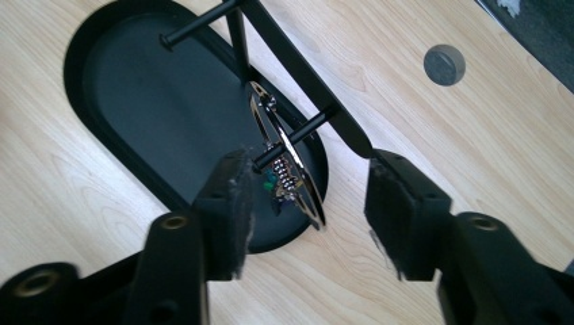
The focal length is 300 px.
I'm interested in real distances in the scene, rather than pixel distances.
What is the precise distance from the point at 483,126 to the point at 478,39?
102mm

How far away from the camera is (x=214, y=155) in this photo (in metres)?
0.31

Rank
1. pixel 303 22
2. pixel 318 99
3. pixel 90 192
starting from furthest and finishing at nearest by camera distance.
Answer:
pixel 303 22, pixel 90 192, pixel 318 99

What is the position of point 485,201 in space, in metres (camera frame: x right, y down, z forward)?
(0.220, 0.043, 0.324)

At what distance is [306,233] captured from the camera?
30.9cm

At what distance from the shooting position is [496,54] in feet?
1.11

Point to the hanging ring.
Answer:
(284, 153)

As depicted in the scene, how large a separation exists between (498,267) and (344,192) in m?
0.26

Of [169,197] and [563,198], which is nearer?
[169,197]

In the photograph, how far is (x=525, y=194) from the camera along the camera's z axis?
327 mm

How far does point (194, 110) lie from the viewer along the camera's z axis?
12.30 inches

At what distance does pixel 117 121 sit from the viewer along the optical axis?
12.03 inches

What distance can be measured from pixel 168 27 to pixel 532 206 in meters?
0.45

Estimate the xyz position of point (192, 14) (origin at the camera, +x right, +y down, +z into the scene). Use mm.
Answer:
(-99, -157, 311)

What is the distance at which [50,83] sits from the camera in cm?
30.7

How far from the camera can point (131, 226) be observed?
30.0 centimetres

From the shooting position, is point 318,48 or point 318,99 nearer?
point 318,99

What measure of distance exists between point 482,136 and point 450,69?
0.275 ft
